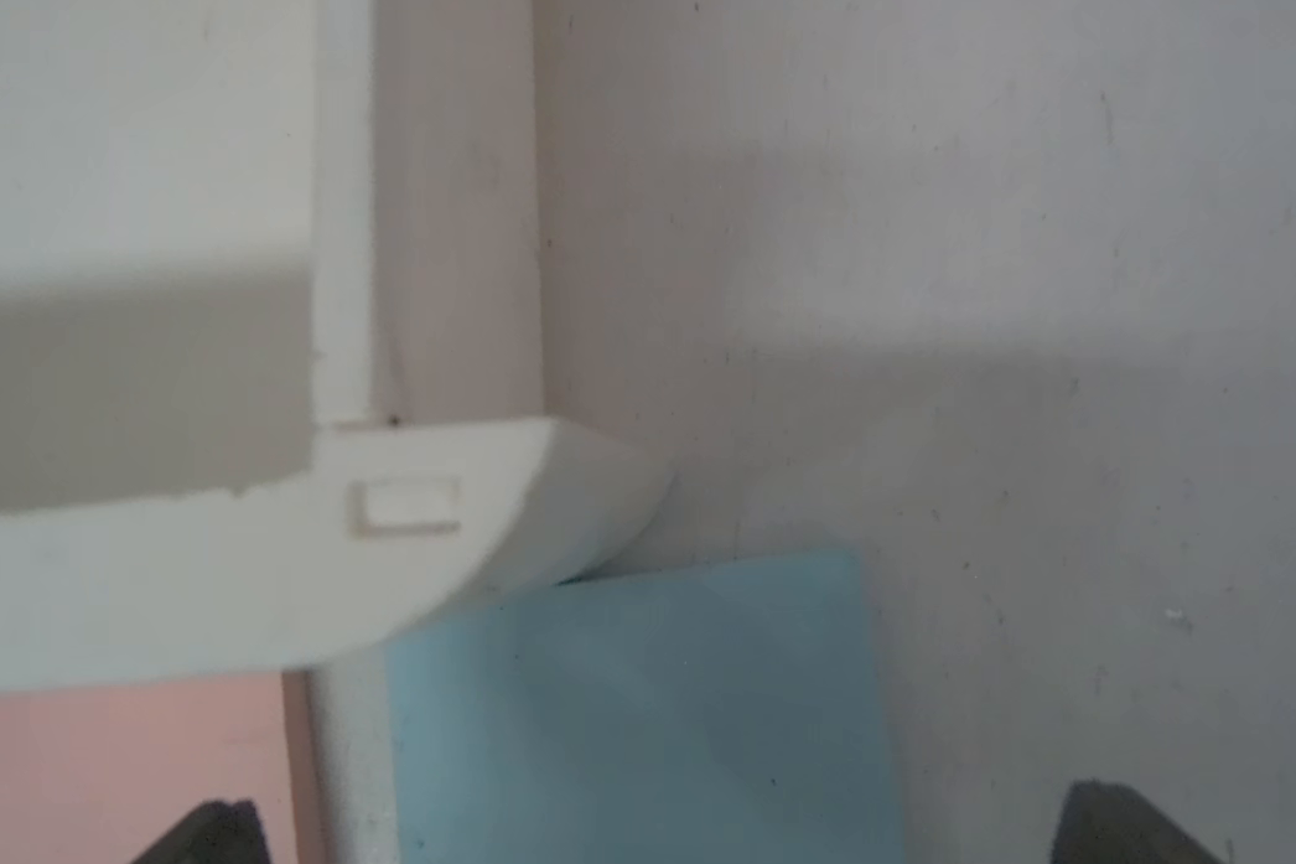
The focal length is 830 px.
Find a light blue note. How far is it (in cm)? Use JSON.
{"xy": [642, 730], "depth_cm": 13.0}
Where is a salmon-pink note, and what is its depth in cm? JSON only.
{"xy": [91, 808], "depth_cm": 14.2}
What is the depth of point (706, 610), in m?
0.131
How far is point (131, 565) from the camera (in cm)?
6.9
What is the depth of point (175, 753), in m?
0.140
